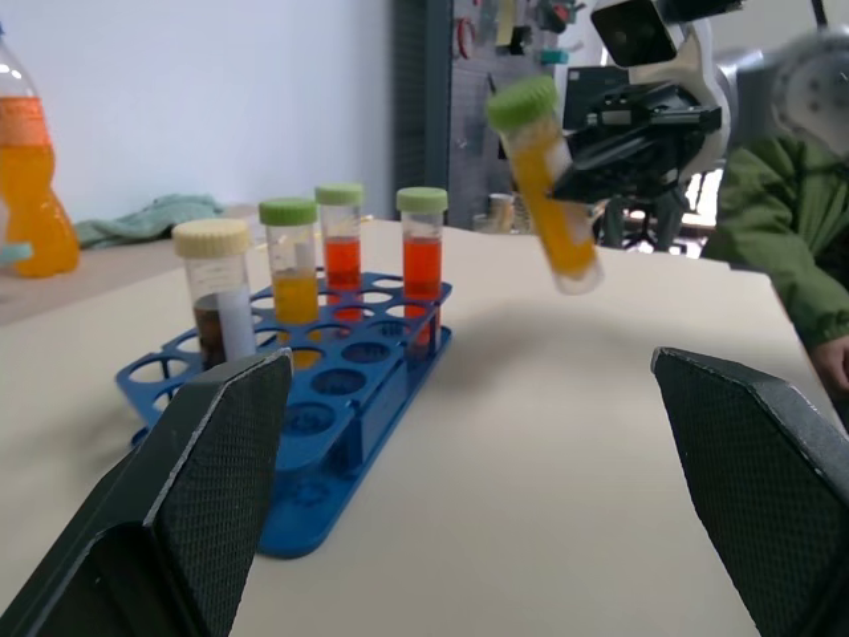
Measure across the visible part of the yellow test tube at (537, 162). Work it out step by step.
Real size: about 13.7 cm
Edges: (517, 82), (570, 293)
Apparent size = sqrt((570 - 517)^2 + (293 - 82)^2) = 218 px
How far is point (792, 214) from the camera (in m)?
0.880
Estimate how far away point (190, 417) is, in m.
0.068
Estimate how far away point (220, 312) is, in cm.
24.7
